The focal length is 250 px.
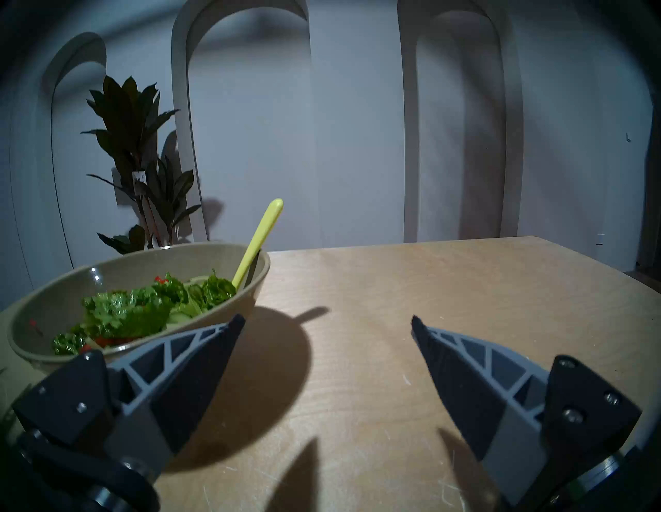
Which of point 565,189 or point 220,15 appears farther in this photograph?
point 565,189

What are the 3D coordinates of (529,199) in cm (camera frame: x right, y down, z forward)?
(132.9, -36.8, 147.9)

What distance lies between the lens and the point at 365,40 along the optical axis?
4.032 ft

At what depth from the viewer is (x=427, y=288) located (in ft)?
1.140

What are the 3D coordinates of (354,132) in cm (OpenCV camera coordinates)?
(15.7, -69.2, 137.4)

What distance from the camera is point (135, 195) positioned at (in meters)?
1.240

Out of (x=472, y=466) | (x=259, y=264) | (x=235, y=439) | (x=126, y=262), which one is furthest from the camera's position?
(x=126, y=262)

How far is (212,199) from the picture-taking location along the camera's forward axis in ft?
5.317

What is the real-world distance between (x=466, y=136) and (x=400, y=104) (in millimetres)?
569

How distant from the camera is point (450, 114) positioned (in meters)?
1.521

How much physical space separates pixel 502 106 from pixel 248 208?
188.2 cm

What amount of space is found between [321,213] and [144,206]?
1.030 metres

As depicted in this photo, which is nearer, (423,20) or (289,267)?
(289,267)

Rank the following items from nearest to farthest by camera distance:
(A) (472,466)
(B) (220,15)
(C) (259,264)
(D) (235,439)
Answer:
(A) (472,466) → (D) (235,439) → (C) (259,264) → (B) (220,15)

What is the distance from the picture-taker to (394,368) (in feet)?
0.689

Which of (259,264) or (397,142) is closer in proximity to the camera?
(259,264)

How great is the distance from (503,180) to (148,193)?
2.257m

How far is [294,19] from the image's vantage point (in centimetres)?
131.9

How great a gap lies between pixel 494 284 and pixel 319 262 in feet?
0.974

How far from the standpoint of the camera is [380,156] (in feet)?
4.636

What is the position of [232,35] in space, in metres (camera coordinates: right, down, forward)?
(-0.585, -1.367, 1.329)

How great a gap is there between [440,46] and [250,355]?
2.032 m

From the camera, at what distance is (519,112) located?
1.372m
